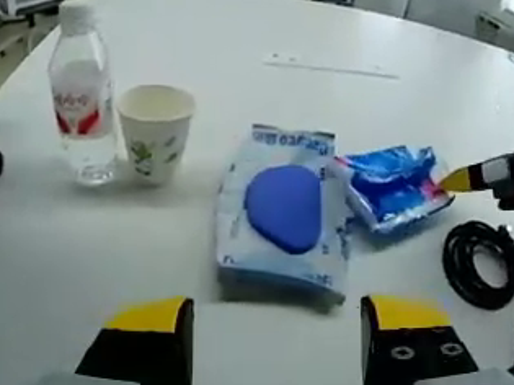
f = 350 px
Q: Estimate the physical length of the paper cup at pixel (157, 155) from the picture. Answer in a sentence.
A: I'd say 9.4 cm.
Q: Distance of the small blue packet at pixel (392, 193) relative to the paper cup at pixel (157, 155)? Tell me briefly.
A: Roughly 23.3 cm in a straight line.
